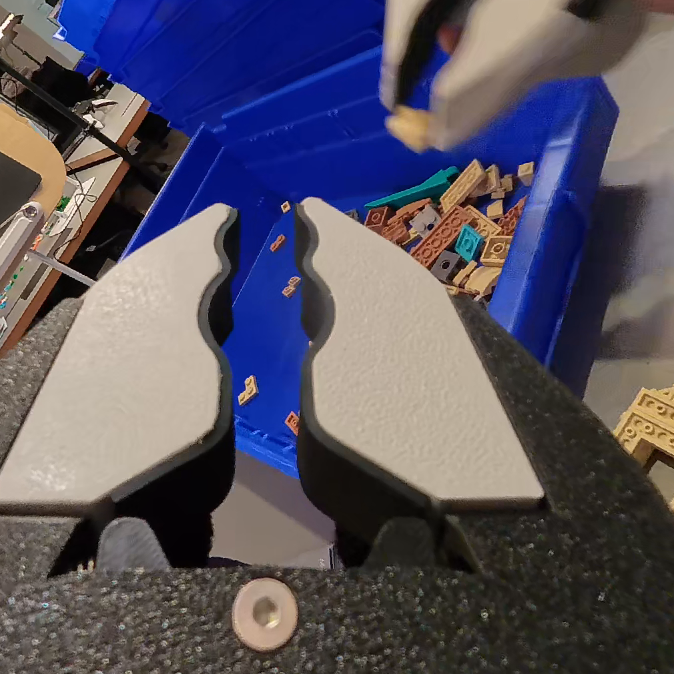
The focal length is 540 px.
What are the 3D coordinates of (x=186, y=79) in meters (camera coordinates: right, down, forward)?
(-0.126, -0.214, 0.405)

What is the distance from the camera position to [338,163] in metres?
0.38

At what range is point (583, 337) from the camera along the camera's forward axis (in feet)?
0.82

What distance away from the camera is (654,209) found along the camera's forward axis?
254 millimetres

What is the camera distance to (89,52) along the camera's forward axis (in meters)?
0.42

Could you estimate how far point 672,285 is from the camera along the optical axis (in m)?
0.24

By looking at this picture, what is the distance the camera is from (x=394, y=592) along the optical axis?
0.187ft

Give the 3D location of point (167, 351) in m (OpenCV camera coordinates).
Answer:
(-0.027, 0.002, 0.082)

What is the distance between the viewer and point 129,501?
0.07 m

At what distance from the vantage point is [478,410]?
8.0cm

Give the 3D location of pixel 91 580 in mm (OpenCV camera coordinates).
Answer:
(-24, 23, 54)

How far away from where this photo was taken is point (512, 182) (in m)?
0.31
